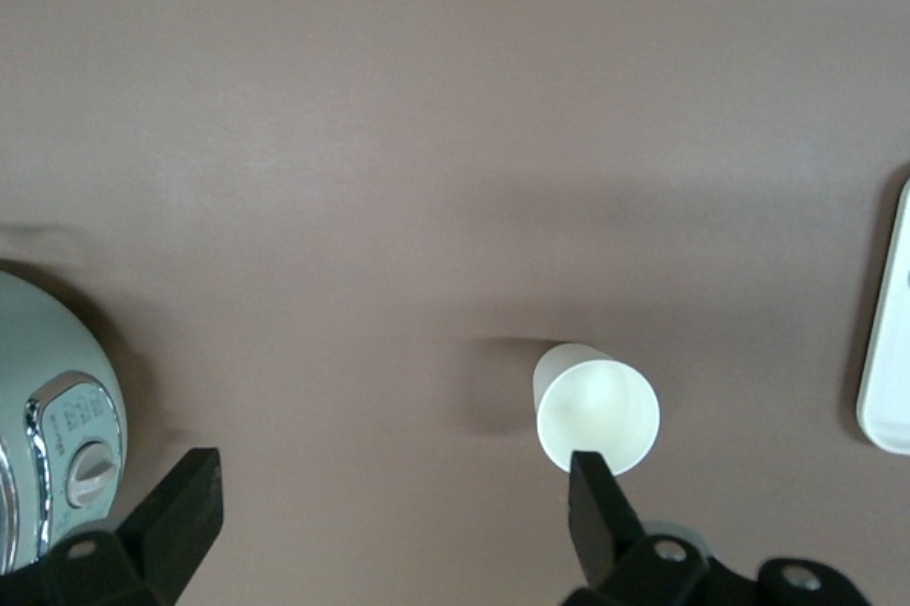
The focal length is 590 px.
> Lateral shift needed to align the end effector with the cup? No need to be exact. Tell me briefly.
Probably 127 mm right.
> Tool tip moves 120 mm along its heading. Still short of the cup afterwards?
Yes.
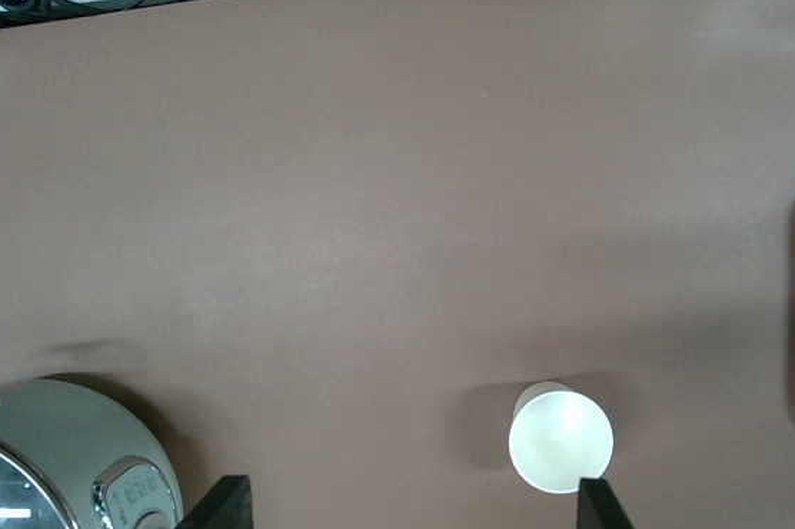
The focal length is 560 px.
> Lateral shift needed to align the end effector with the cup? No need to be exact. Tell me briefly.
Probably 114 mm right.
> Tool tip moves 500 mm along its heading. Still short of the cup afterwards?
No.
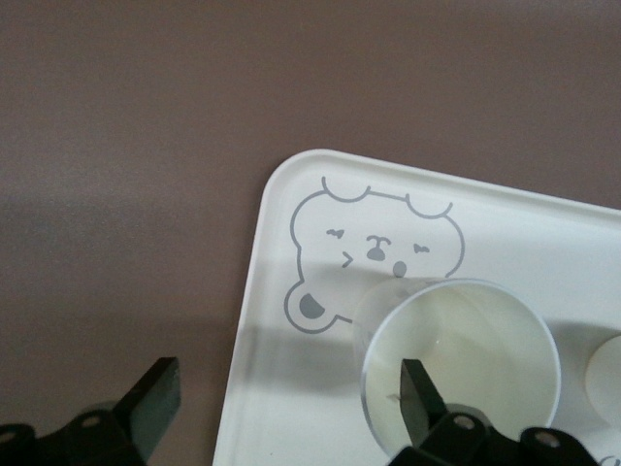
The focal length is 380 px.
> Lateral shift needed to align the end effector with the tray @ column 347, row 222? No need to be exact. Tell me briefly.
Probably 30 mm right.
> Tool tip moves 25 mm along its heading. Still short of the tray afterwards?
Yes.
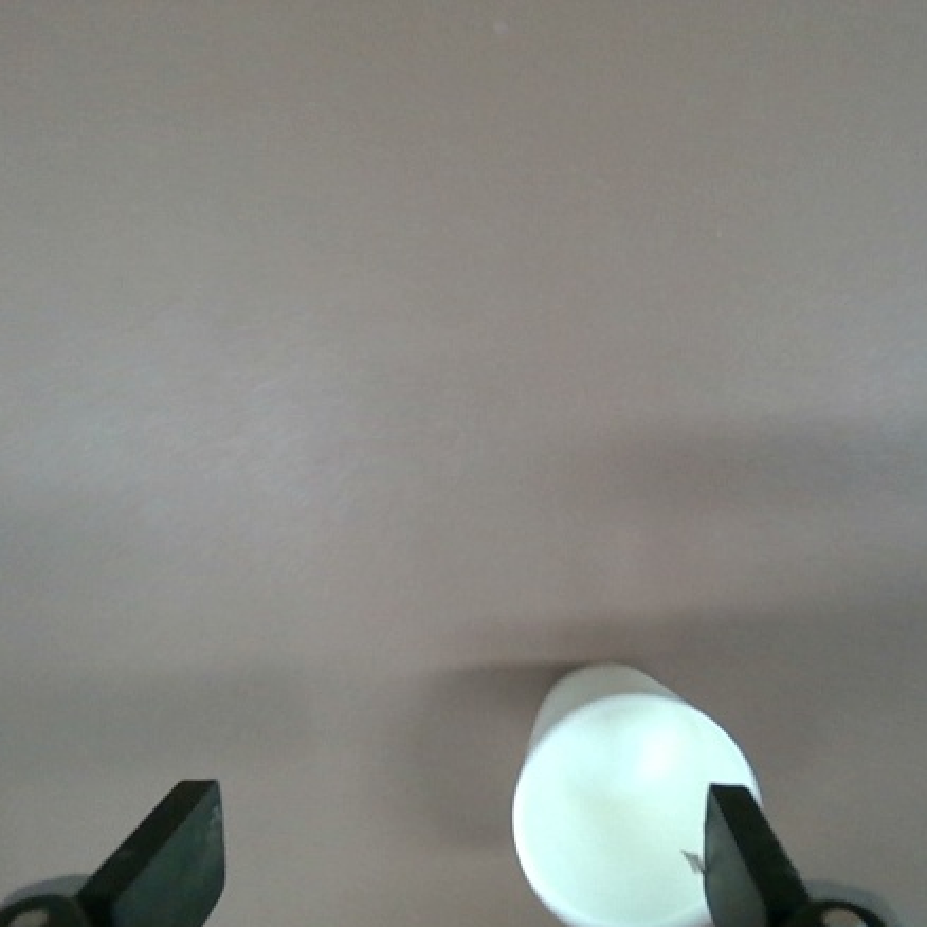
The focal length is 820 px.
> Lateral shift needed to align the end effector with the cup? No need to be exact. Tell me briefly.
Probably 50 mm right.
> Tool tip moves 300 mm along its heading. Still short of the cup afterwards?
No.
